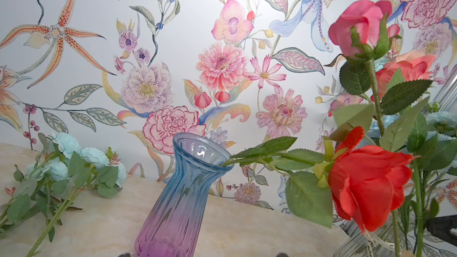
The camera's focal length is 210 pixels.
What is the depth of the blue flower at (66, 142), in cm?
39.4
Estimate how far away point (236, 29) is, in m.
0.49
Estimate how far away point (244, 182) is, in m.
0.66
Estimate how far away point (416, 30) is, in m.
0.58
